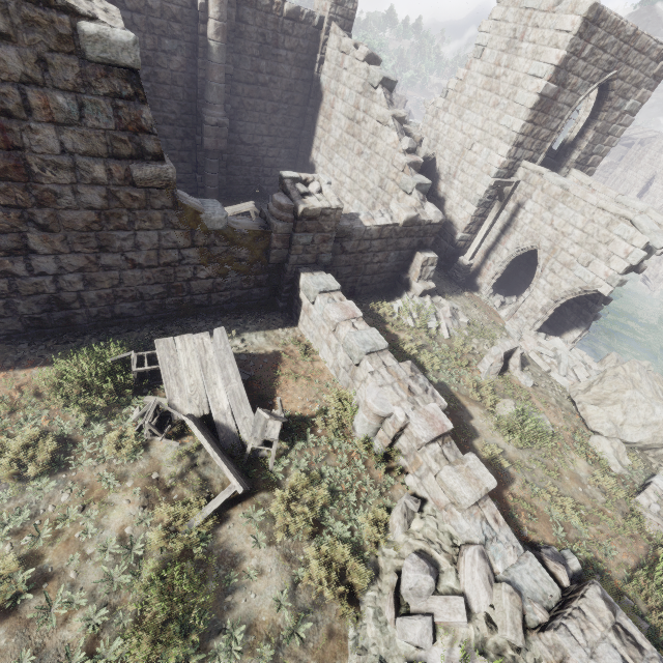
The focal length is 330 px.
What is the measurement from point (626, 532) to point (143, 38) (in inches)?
788

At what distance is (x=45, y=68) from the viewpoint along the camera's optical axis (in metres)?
4.87

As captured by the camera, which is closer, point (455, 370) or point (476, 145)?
point (455, 370)

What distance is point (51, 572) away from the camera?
4.55 meters

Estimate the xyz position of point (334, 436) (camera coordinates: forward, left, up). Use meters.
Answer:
(7.14, -0.06, -2.27)

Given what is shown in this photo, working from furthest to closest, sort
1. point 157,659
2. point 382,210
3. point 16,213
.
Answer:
point 382,210
point 16,213
point 157,659

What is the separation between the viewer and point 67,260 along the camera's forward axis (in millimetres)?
6762

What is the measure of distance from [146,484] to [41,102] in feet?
20.6

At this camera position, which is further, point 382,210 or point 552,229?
point 552,229

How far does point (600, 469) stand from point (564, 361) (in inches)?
182

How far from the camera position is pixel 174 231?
24.0 ft

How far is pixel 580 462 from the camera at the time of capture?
8.41m

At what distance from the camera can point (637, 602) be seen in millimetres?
6062

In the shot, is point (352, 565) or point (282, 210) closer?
point (352, 565)

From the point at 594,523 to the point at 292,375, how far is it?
290 inches

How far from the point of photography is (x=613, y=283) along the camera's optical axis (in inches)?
436

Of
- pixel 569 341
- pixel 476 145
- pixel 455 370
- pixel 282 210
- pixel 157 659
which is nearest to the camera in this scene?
pixel 157 659

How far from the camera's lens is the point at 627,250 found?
10688mm

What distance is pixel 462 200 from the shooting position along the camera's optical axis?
49.8 feet

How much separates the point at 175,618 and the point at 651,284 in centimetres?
4273

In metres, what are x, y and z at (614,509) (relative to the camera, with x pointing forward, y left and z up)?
(7.55, -6.45, -4.05)

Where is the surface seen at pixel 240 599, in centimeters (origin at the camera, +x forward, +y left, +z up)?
(479, 131, -387)

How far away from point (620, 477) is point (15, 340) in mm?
14621
